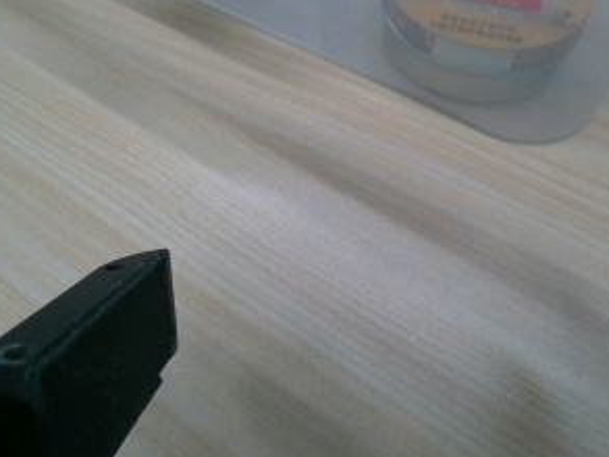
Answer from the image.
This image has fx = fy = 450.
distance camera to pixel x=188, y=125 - 15.6 cm.
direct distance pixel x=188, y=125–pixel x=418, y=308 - 9.7 cm.
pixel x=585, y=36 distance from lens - 16.9 cm.
